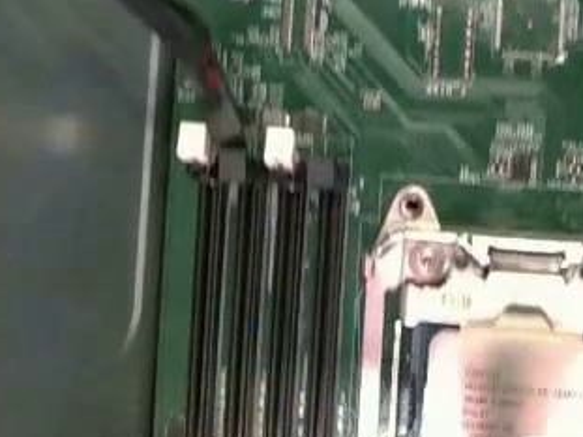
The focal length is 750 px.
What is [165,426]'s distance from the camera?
192 mm

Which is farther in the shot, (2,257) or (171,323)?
(171,323)

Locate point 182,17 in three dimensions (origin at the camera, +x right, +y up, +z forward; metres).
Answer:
(-0.020, 0.037, 0.138)

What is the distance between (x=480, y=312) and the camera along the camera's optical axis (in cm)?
17.1

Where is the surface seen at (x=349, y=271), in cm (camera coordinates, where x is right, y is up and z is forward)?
(1.4, -1.2, 17.8)

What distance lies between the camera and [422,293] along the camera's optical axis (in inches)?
6.84

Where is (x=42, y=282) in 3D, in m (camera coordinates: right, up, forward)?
(-0.046, -0.012, 0.149)

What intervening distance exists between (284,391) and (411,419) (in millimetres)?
32

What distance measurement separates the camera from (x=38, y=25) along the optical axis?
13.8 centimetres

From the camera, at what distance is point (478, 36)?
17.1 centimetres

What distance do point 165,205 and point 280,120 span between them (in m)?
0.034

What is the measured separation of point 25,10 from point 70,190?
0.037 m

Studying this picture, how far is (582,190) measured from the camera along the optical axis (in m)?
0.171

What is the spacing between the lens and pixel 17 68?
13.4cm

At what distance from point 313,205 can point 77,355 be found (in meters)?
0.060

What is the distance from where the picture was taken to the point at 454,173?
17.6 centimetres

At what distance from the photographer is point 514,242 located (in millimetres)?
170

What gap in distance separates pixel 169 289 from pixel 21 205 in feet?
0.179

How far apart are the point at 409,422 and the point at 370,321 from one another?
0.026 meters
